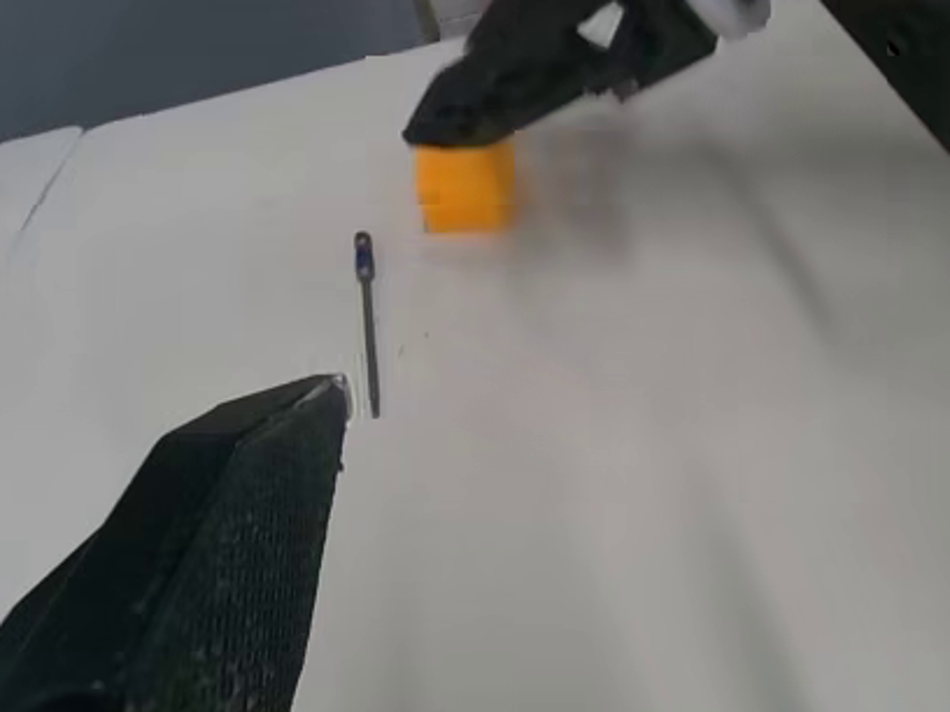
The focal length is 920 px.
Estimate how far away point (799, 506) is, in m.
0.23
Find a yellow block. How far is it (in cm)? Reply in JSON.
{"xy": [466, 187], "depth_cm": 34.6}
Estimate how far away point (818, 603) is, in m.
0.21
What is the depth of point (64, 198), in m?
0.46
